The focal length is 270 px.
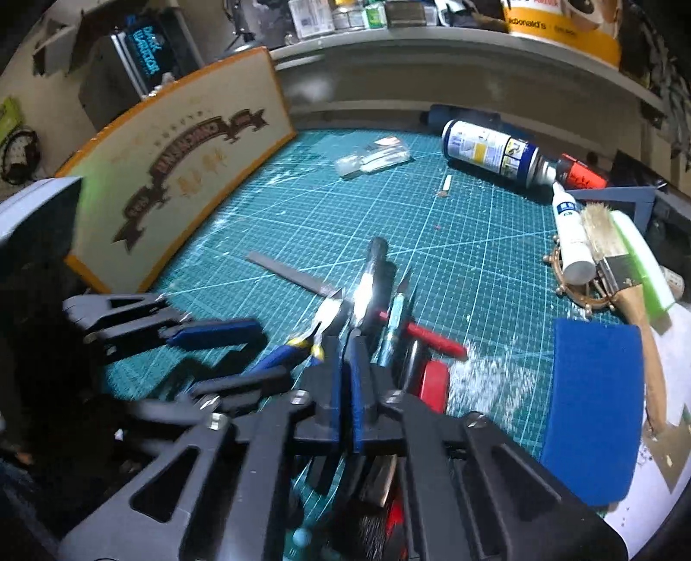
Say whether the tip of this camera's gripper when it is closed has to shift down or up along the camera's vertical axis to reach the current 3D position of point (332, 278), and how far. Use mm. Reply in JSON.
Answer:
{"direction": "up", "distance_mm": 36}

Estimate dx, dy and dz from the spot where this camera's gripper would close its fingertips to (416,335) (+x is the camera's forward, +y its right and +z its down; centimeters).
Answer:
(1.1, 3.9, -0.5)

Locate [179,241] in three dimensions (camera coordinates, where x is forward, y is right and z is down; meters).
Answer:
(0.247, -0.177, -0.040)

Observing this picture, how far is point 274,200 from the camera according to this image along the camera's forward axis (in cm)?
26.2

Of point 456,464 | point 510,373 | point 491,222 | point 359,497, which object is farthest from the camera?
point 491,222

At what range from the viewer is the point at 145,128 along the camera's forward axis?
0.17 meters

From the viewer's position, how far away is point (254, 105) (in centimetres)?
27.6

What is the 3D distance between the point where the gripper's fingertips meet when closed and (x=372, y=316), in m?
0.03

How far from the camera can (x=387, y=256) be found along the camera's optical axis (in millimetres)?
185

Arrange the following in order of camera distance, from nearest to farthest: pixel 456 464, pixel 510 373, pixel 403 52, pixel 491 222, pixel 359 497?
pixel 456 464
pixel 359 497
pixel 510 373
pixel 491 222
pixel 403 52

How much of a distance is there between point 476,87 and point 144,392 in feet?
1.61

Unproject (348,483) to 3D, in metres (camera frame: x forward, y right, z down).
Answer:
(0.098, 0.002, 0.096)

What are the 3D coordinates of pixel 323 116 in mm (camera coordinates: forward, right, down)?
(384, -33, -268)

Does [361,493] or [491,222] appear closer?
[361,493]

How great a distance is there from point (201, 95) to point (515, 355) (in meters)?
0.36

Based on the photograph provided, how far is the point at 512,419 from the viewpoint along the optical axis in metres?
0.10

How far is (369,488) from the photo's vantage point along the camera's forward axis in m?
0.10

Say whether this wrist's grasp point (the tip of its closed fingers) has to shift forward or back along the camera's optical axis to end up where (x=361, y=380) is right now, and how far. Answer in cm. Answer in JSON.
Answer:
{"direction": "back", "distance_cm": 3.7}

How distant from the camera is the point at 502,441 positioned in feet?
0.19

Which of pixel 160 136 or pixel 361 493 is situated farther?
pixel 160 136

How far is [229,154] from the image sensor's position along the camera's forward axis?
0.27 m

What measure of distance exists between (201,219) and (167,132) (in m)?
0.11

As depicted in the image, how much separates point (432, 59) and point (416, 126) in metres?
0.11

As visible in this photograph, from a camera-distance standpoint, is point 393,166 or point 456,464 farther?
point 393,166

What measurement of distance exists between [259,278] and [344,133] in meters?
0.25

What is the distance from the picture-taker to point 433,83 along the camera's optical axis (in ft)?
0.92

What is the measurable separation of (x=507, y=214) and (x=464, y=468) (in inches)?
7.73
